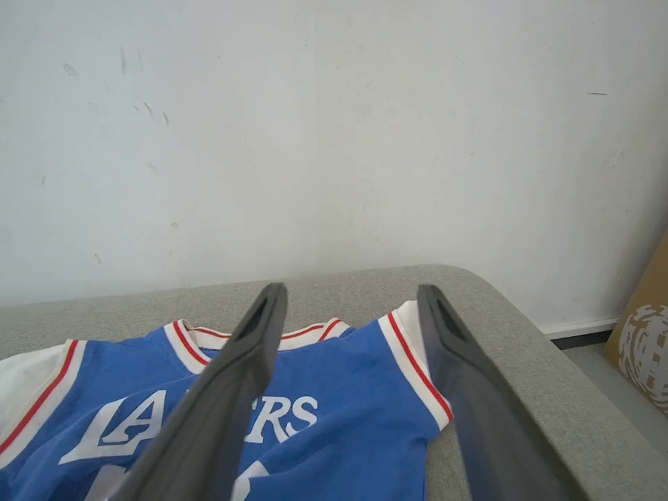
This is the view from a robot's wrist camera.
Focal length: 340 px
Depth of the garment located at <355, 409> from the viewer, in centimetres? 25.1
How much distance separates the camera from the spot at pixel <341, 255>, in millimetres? 591
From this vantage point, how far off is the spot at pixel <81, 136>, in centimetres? 44.9
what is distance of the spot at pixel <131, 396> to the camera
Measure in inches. 9.6
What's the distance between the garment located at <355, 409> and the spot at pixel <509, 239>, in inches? 19.9
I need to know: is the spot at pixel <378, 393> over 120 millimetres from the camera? Yes.
